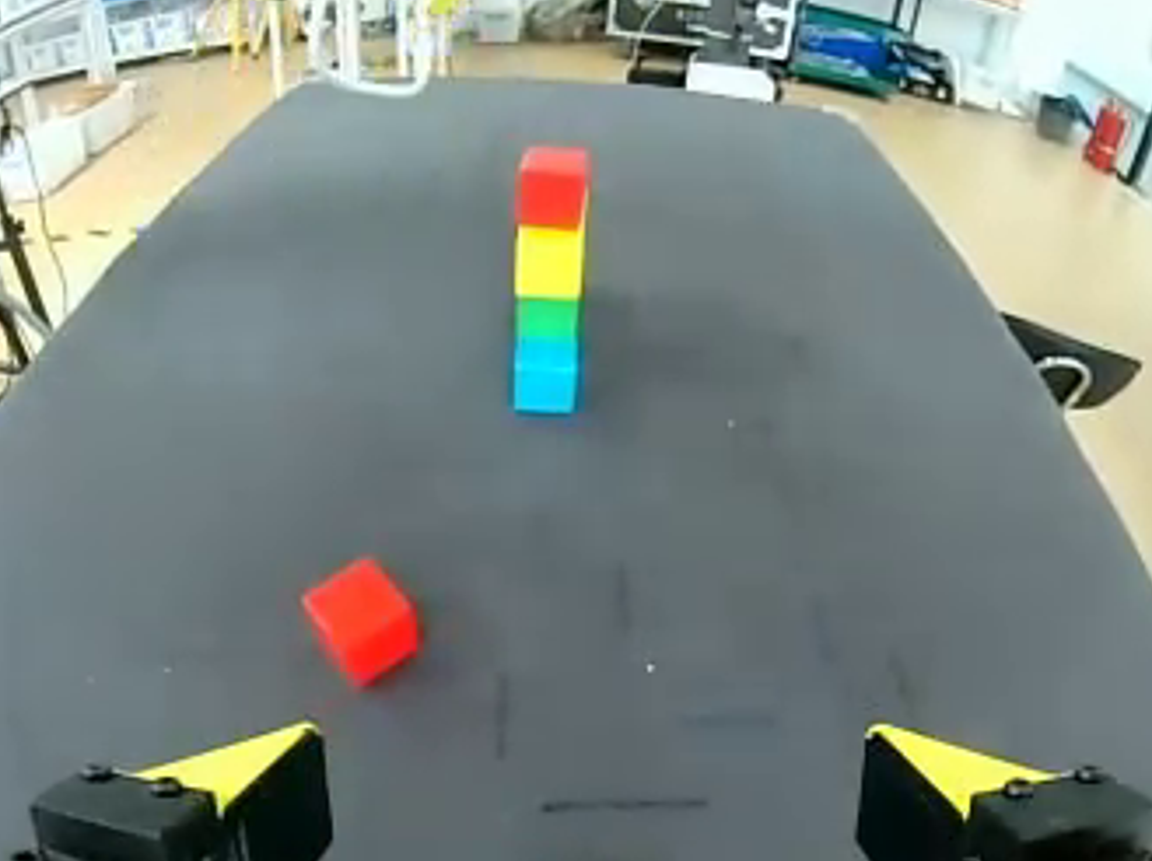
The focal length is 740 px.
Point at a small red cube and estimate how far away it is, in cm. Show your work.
Location: (369, 624)
Edge pixels: (333, 574), (394, 665)
Apparent size = √((394 − 333)² + (665 − 574)²) = 110 px
True size ≈ 4.0 cm
Distance = focal length × true size / apparent size = 740 × 4.0 / 110 = 26.9 cm
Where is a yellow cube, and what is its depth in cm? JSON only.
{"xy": [547, 257], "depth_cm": 33.4}
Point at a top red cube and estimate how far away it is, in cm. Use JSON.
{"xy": [554, 173], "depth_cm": 31.3}
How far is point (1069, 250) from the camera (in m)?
2.581
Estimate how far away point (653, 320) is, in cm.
44.4
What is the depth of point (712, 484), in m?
0.353
